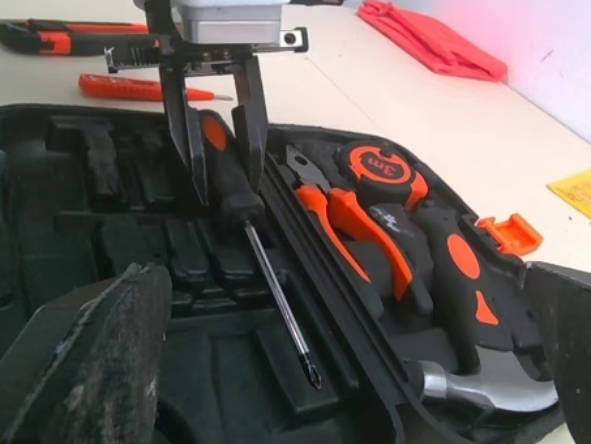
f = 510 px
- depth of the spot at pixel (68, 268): 24 centimeters
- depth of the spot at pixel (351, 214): 32 centimeters
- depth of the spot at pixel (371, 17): 84 centimeters
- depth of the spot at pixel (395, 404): 21 centimeters
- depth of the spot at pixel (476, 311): 27 centimeters
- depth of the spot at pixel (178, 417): 18 centimeters
